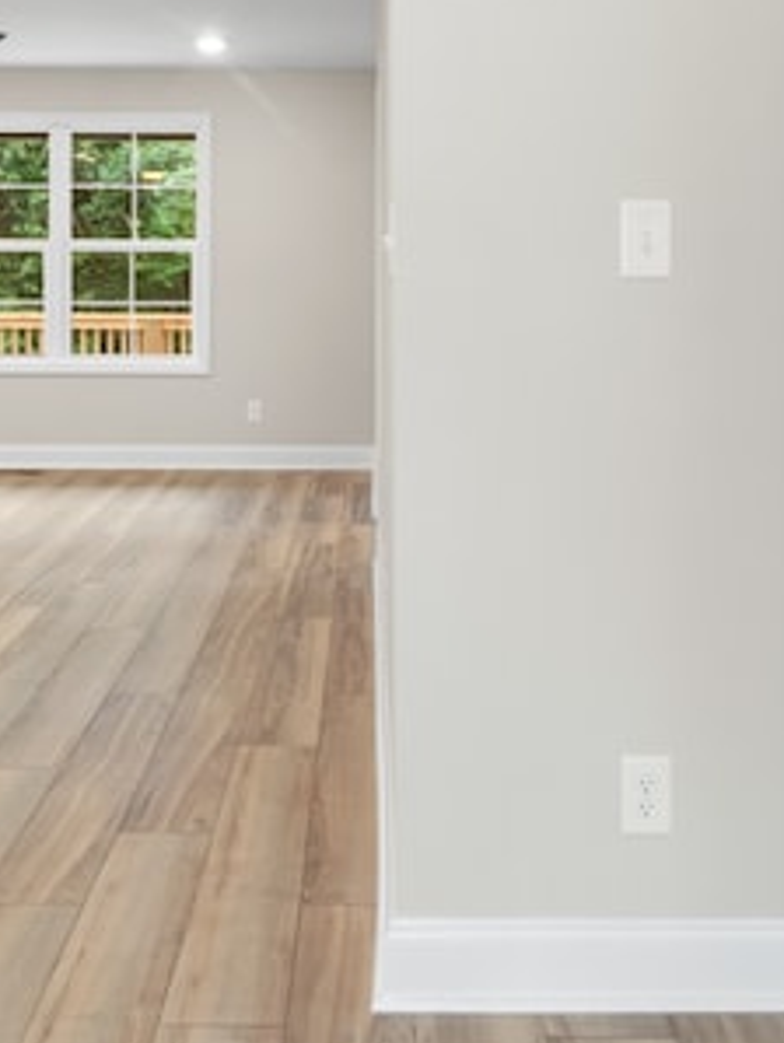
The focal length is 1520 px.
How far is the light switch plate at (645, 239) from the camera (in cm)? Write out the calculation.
Opposite edges: (645, 198), (645, 279)
Actual span ≈ 12.7 cm
Span in the image = 279 − 198 = 81 px
Depth = focal length × actual span ÷ span in the image = 1520 × 12.7 ÷ 81 = 238.3 cm
